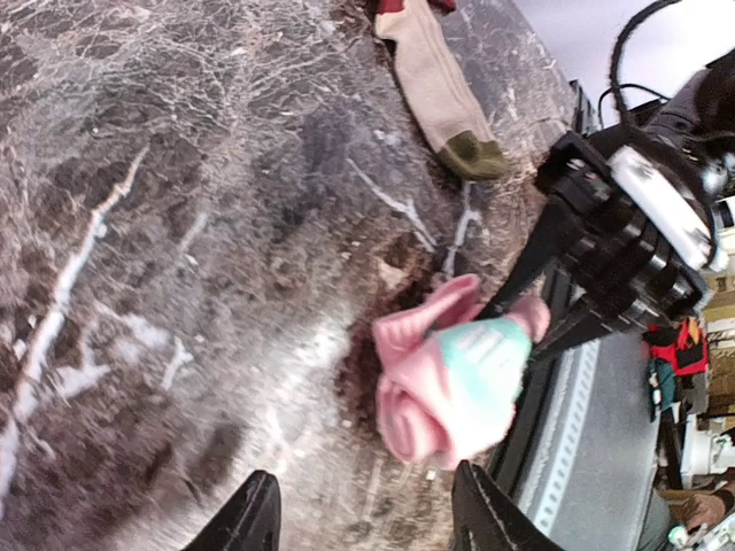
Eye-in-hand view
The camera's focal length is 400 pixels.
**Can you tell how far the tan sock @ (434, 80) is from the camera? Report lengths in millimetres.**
246

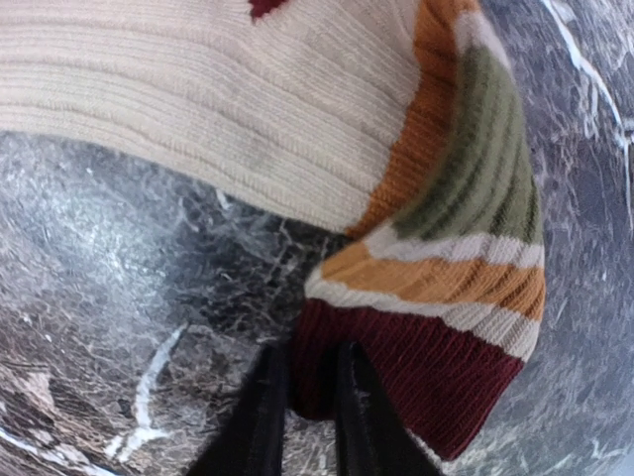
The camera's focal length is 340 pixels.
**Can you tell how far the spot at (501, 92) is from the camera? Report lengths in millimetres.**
62

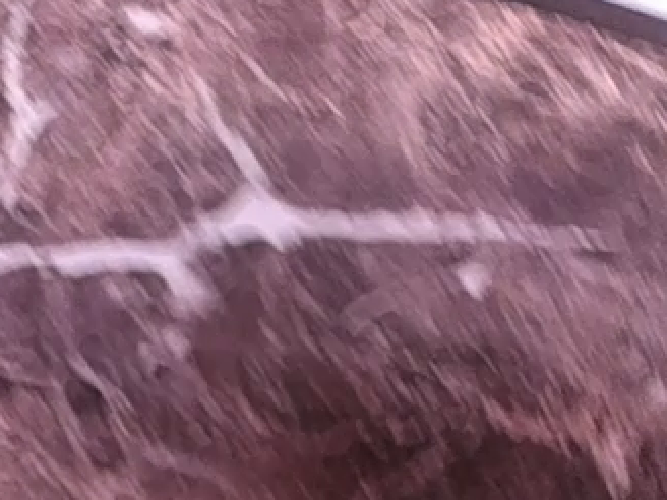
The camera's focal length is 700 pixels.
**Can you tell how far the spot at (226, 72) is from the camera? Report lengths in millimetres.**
188

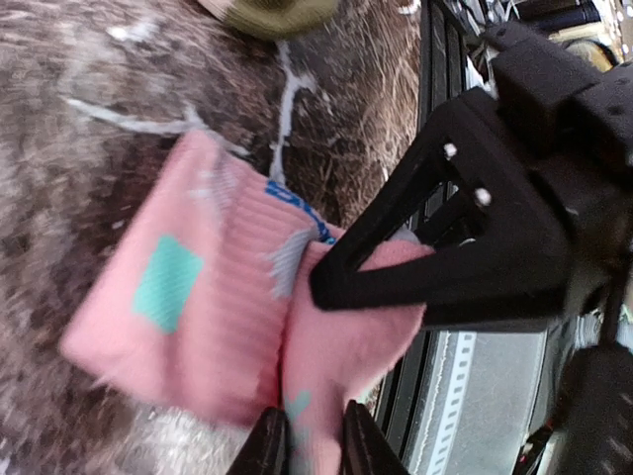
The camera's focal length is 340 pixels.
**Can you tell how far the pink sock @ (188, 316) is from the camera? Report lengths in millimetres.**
84

